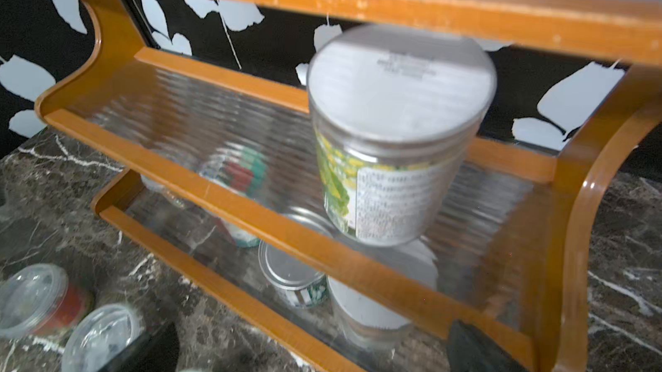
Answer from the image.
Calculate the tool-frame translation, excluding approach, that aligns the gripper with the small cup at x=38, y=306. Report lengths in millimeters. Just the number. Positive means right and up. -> -283, -156
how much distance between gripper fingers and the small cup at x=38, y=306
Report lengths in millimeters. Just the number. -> 352
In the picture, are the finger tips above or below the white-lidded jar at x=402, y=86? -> below
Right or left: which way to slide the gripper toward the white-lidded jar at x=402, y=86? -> right
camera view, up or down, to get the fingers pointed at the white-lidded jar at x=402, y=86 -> up
